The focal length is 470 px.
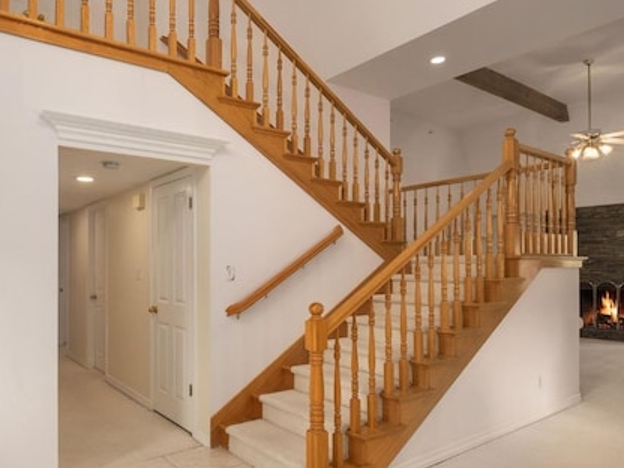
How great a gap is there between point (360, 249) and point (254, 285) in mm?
1256

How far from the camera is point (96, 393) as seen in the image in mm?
4650

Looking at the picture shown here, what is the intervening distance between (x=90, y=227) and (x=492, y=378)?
488cm

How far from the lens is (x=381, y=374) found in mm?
3253

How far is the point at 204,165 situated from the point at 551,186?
3311 millimetres

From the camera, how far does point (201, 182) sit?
3.56m

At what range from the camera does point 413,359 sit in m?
3.28

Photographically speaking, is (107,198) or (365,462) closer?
(365,462)

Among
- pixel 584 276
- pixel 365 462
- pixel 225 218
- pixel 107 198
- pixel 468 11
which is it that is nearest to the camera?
pixel 365 462

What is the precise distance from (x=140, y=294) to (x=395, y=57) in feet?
11.7

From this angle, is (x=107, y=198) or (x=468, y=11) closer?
(x=468, y=11)

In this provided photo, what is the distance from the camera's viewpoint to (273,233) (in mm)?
3808

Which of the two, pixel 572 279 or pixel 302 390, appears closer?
pixel 302 390

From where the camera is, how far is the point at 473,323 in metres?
3.55

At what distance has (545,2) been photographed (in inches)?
164

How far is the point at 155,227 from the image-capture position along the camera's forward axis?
4.24 metres

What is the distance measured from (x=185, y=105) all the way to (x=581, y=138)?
608 cm

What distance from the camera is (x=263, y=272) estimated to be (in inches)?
146

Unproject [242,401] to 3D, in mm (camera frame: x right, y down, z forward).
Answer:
(-542, 1286, 3503)

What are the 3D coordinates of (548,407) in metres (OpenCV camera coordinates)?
(2.14, 1.60, 4.45)

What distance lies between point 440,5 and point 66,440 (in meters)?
4.83

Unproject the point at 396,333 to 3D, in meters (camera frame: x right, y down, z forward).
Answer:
(0.65, 0.78, 3.71)

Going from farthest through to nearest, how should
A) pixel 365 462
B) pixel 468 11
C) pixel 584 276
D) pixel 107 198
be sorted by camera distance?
pixel 584 276 > pixel 107 198 > pixel 468 11 > pixel 365 462
